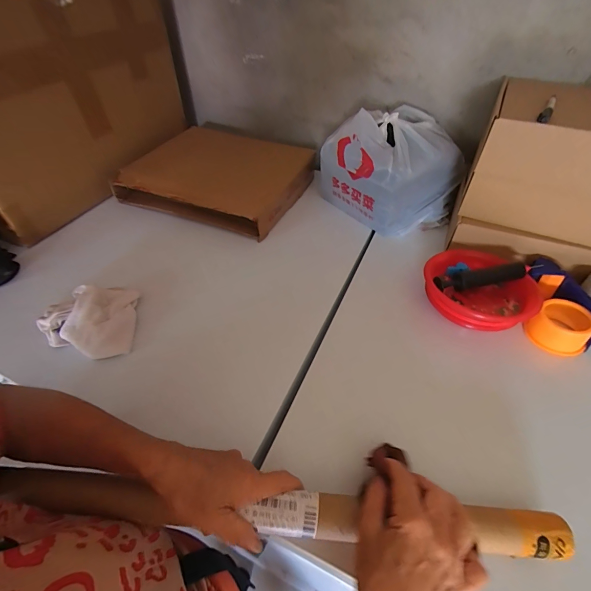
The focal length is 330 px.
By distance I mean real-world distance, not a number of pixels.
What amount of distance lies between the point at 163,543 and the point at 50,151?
0.67 meters

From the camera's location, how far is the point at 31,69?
58.8 cm

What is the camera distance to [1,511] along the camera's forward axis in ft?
0.84

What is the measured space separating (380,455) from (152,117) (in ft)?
3.05

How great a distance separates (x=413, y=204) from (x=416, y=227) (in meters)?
0.06

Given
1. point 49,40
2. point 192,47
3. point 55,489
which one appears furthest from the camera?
point 192,47

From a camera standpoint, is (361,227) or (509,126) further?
(361,227)

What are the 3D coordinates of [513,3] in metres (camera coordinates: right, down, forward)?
(0.380, -0.510, 0.569)

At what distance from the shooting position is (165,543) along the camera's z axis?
0.32m

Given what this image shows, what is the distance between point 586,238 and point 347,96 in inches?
23.02

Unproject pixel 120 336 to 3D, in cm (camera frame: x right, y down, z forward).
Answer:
(-24.8, 5.8, 46.2)

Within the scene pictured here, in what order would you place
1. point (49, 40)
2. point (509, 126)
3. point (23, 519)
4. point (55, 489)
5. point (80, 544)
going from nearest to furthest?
point (80, 544) < point (23, 519) < point (55, 489) < point (509, 126) < point (49, 40)

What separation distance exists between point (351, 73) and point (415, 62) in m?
0.14

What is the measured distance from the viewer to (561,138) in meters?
0.44

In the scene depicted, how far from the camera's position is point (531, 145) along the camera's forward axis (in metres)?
0.46

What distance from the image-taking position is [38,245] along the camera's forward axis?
64.2 centimetres

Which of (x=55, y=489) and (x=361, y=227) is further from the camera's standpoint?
(x=361, y=227)

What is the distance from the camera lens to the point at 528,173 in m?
0.48

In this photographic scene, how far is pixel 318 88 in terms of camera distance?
77.2 centimetres

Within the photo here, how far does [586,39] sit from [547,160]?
301 mm

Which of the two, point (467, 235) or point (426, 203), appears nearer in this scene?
point (467, 235)

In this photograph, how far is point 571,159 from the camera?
0.45 metres

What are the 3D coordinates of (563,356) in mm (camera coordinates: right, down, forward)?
(395, 89, 480)
